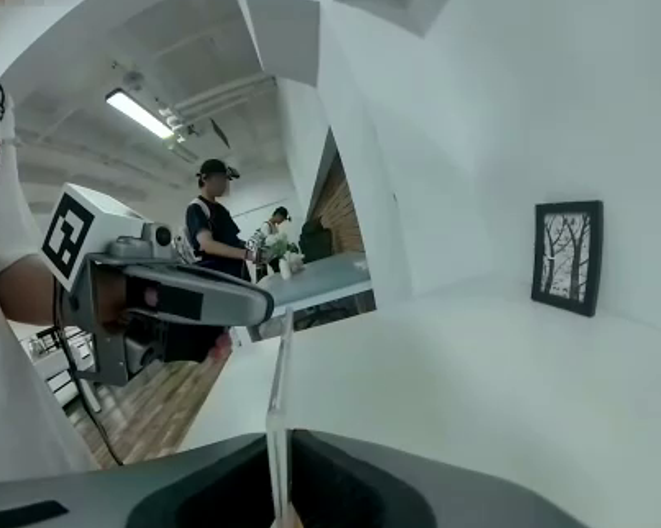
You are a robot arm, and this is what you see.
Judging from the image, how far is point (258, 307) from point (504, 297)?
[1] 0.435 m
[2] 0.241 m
1

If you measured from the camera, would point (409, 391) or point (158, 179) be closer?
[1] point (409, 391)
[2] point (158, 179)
1

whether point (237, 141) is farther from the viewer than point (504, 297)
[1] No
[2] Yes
2

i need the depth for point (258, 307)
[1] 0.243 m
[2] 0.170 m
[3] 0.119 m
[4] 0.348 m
2

